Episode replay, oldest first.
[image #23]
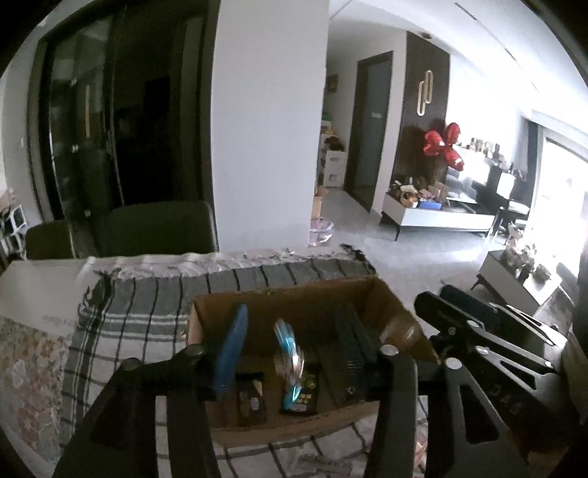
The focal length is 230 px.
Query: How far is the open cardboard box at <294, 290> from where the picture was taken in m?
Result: approximately 0.254 m
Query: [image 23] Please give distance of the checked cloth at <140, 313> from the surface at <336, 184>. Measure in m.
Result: approximately 3.395 m
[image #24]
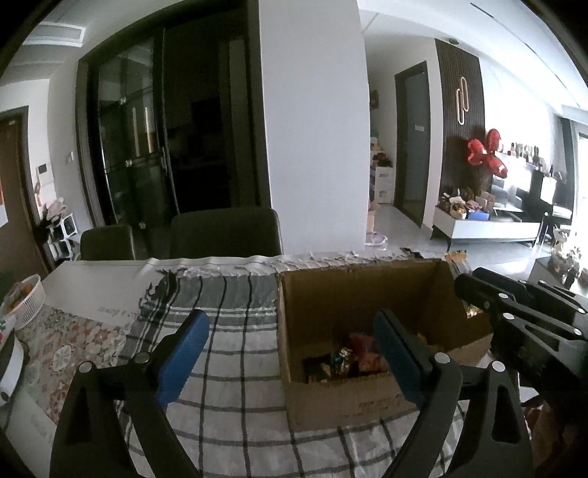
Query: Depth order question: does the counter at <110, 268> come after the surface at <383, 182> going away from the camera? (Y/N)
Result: N
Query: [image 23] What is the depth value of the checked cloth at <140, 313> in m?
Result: approximately 0.367 m
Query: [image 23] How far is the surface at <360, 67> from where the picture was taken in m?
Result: approximately 2.286 m
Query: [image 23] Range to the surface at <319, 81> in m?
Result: approximately 0.966 m
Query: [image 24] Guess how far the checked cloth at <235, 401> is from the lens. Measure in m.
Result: approximately 0.254 m
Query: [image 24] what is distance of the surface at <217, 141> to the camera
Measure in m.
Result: approximately 1.318 m
